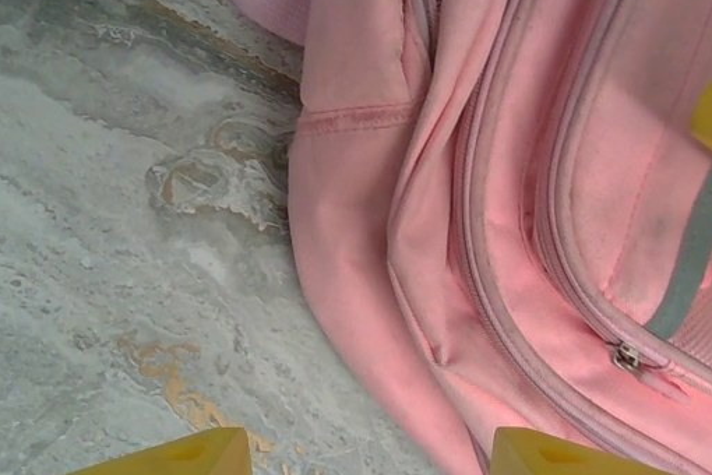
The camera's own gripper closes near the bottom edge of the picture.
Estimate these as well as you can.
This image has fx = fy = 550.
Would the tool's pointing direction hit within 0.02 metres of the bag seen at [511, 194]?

nope

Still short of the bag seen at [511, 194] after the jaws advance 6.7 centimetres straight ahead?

yep

